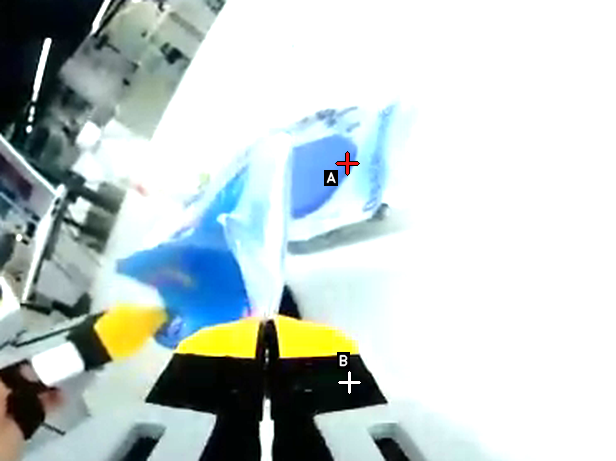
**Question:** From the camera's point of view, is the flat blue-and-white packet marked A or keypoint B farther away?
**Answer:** flat blue-and-white packet marked A

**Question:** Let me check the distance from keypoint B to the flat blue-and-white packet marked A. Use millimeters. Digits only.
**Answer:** 214

